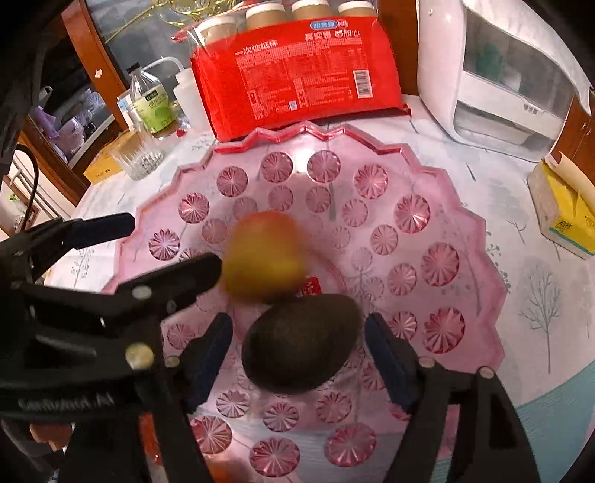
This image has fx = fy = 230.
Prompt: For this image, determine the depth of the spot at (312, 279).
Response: 0.180 m

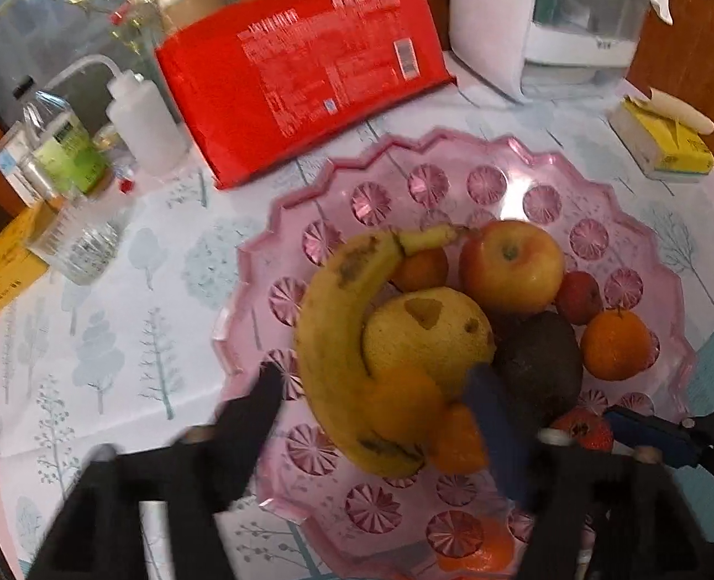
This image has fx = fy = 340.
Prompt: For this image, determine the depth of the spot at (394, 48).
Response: 0.273 m

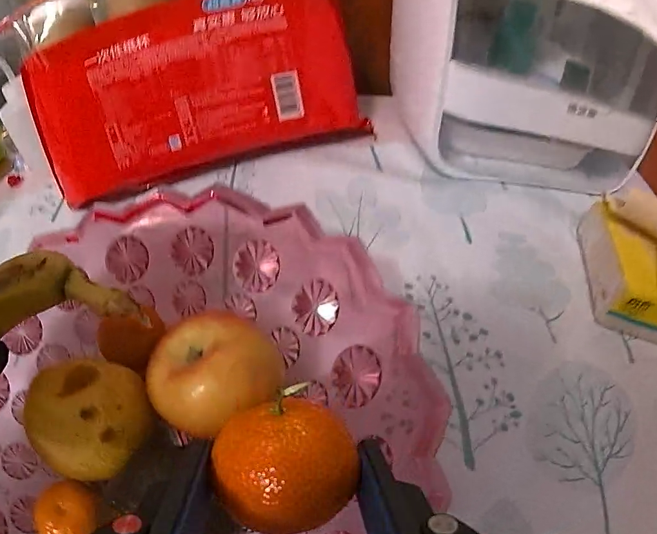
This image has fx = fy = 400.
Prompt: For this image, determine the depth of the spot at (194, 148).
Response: 0.308 m

